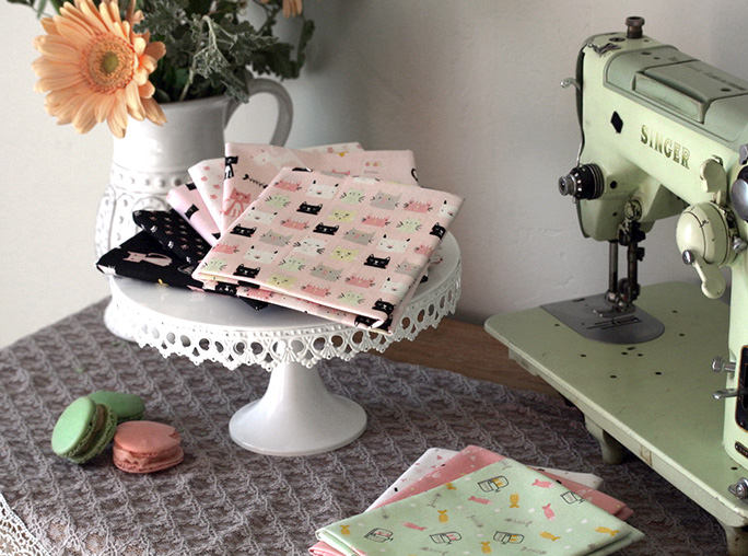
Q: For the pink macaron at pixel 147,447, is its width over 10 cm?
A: no
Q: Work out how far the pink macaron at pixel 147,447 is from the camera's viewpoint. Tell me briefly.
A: 112.0 cm from the camera.
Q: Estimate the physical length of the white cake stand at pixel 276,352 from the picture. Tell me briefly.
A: Best guess, 23.6 cm.
